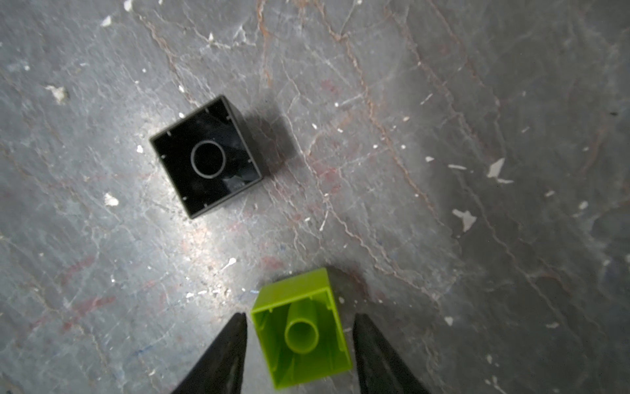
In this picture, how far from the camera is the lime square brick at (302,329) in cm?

10 cm

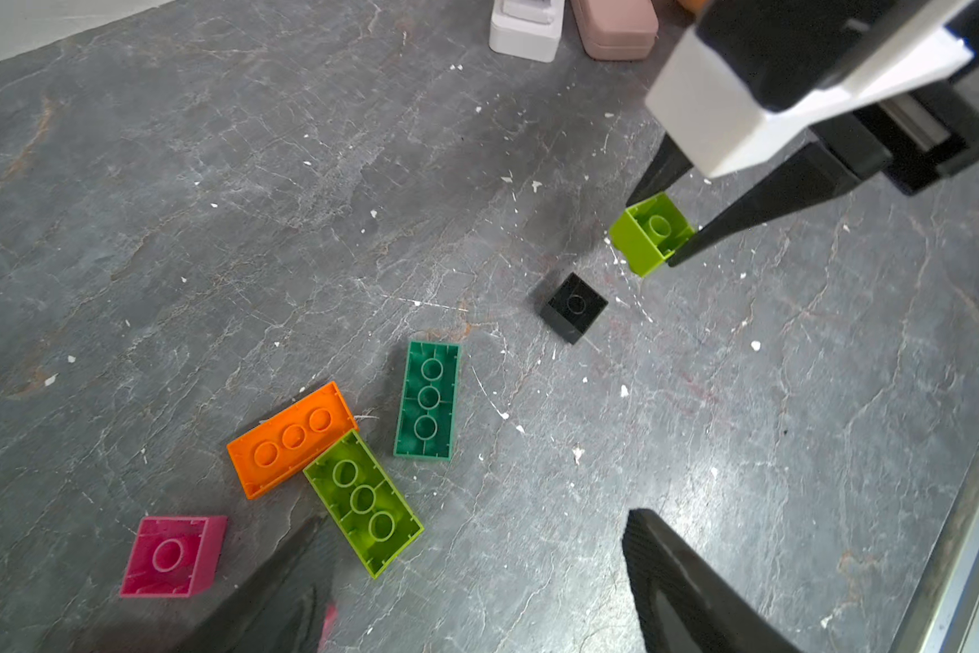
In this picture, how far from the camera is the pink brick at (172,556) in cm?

19 cm

